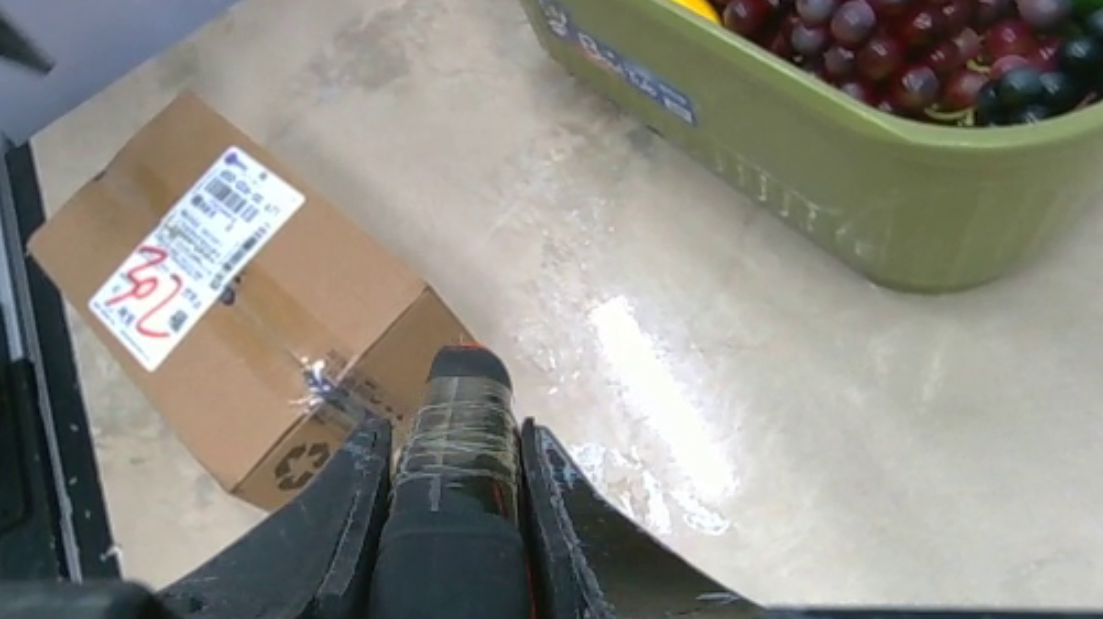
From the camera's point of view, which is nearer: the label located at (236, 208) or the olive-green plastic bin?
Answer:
Closer: the olive-green plastic bin
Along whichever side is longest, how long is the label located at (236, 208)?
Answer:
Roughly 12.9 centimeters.
